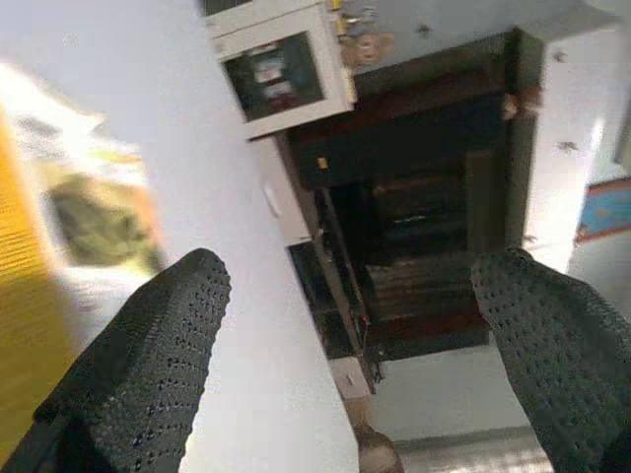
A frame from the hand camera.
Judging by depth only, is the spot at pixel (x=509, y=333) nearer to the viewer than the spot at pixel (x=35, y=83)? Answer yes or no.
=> yes
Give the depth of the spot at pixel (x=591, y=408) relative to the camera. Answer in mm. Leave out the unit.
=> 62
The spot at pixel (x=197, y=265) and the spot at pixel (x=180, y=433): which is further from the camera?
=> spot at pixel (x=197, y=265)
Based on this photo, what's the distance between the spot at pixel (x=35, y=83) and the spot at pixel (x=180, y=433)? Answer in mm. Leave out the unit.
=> 215
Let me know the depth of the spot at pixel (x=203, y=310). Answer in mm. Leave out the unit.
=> 85
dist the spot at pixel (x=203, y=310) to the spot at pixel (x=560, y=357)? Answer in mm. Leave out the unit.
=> 69
